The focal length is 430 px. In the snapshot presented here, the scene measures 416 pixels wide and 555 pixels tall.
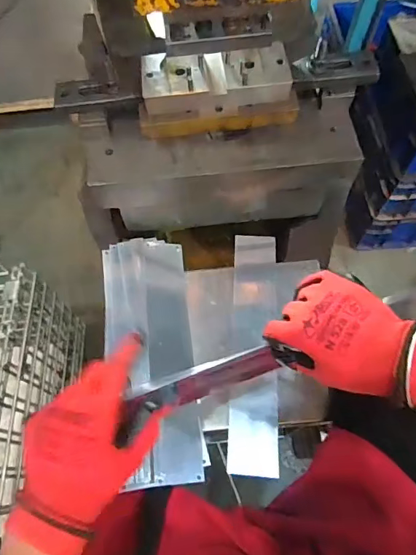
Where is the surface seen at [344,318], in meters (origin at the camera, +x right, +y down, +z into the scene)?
(0.105, 0.031, 0.343)

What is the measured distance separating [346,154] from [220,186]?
18.0 cm

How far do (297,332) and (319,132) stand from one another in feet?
1.076

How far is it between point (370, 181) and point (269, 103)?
62.1 cm

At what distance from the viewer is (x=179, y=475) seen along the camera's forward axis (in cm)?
53.6

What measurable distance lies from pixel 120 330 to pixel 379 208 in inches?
30.21

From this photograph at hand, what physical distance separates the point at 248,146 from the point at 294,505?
0.425 m

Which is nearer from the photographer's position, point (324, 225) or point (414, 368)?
point (414, 368)

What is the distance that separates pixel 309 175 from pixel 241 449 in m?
0.375

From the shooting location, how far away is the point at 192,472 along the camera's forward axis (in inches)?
21.31

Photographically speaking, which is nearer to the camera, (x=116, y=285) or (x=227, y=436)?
(x=227, y=436)

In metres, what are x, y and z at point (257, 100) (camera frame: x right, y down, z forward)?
(0.064, -0.229, 0.543)

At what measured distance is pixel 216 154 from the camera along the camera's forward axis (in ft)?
1.827

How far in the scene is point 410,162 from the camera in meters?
0.926

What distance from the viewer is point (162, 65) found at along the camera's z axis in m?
0.537

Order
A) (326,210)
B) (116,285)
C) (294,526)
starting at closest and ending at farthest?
(294,526) → (116,285) → (326,210)

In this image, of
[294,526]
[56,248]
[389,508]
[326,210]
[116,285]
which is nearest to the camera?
[389,508]

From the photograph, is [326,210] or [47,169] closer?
[326,210]

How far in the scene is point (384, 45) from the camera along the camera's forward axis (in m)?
0.914

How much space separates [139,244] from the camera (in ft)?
2.170

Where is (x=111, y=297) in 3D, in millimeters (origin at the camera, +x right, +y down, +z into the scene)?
(-141, 28, 632)

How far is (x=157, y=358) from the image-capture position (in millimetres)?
586

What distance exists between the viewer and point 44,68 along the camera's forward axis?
4.529 feet
